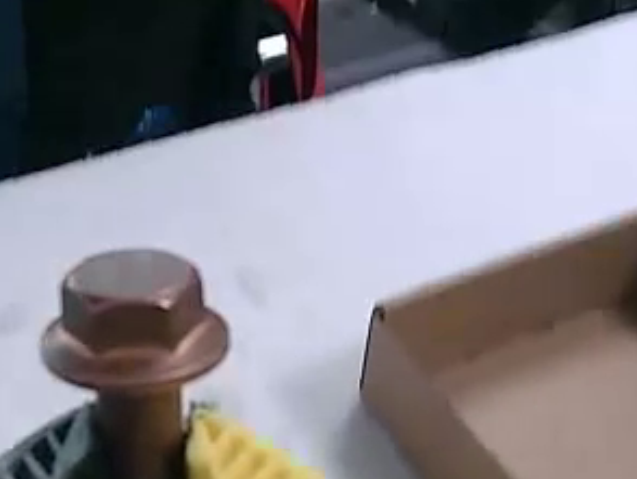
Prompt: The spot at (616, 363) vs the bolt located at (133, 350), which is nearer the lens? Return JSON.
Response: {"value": "bolt located at (133, 350)"}

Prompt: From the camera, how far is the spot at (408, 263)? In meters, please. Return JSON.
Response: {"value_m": 0.461}

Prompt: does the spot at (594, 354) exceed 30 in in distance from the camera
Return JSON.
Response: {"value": false}

